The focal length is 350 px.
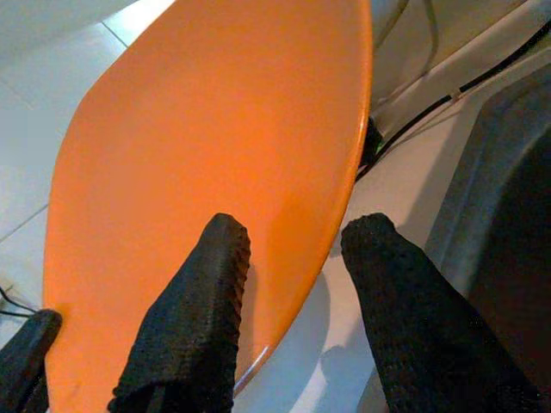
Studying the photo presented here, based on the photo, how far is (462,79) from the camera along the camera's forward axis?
351 millimetres

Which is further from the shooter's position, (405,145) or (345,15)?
(405,145)

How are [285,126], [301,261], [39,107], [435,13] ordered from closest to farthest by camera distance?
[301,261], [285,126], [435,13], [39,107]

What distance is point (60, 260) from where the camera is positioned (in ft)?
0.740

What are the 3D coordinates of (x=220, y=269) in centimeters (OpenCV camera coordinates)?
(-1.2, 1.5, 7.5)

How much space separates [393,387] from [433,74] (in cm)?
38.8

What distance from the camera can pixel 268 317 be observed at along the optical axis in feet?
0.366

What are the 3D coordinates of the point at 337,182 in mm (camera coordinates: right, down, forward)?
(20, -6, 109)

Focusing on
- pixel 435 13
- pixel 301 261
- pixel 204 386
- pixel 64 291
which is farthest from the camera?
pixel 435 13

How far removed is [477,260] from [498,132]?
0.395 ft

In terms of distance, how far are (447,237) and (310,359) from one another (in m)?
0.118

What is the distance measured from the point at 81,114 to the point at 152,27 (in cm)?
9.7

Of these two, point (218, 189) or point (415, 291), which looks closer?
point (415, 291)

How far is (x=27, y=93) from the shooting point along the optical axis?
0.791 m

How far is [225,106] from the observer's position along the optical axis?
0.587 ft

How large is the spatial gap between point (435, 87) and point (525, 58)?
0.089 meters

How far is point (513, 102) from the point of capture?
267mm

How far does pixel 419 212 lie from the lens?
260mm

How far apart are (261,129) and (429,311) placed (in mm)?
110

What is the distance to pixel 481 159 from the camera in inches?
9.67

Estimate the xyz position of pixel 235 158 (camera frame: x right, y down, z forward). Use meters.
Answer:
(-0.018, -0.020, 0.160)

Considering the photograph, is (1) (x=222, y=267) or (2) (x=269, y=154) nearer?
(1) (x=222, y=267)

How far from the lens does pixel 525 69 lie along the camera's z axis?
28.8 centimetres
